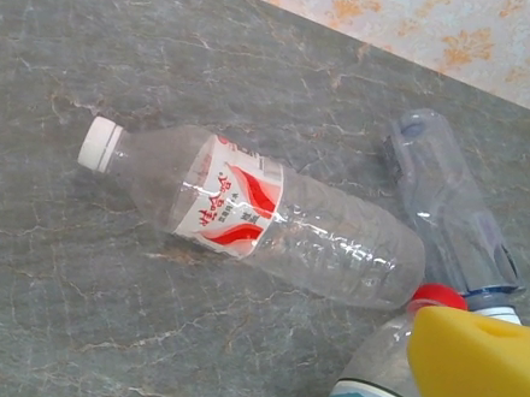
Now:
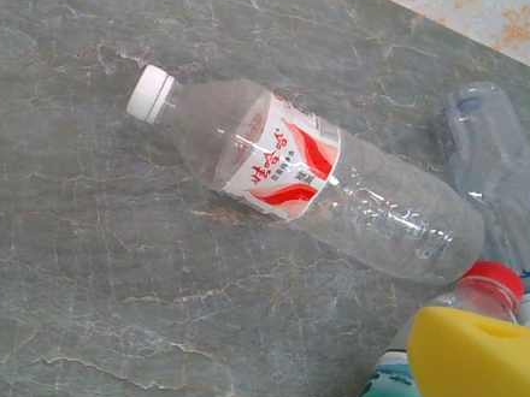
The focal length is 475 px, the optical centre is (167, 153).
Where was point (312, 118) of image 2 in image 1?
[256, 159]
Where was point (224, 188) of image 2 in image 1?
[176, 230]
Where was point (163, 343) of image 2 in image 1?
[121, 389]
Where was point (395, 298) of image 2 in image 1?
[350, 325]
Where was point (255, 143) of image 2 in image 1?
[201, 187]
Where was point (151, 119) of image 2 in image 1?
[102, 168]
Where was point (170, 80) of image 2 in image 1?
[118, 130]
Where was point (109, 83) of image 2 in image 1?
[63, 133]
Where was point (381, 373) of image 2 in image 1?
out of view
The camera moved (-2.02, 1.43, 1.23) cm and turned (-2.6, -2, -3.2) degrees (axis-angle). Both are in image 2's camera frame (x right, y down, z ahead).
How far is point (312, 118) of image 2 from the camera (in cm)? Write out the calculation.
Match in image 1: (256, 159)
Lens distortion: small
Without the rotation = (256, 159) rotated by (2.6, 2, 3.2) degrees = (273, 143)
Shift in x = 273 - 312 = -39 px
Pixels from centre = 273 - 167 = 106 px
Depth = (focal length · move right - pixels from centre · move ahead) / shift = (475 · (-2.02) - 106 · 1.23) / (-39) = (-959.5 - 130.38) / (-39) = -1089.88 / (-39) = 27.9 cm
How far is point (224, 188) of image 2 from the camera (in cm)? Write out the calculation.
Match in image 1: (176, 230)
Lens distortion: small
Without the rotation = (176, 230) rotated by (2.6, 2, 3.2) degrees = (189, 209)
Shift in x = 189 - 224 = -35 px
Pixels from centre = 189 - 167 = 22 px
Depth = (focal length · move right - pixels from centre · move ahead) / shift = (475 · (-2.02) - 22 · 1.23) / (-35) = (-959.5 - 27.06) / (-35) = -986.56 / (-35) = 28.2 cm
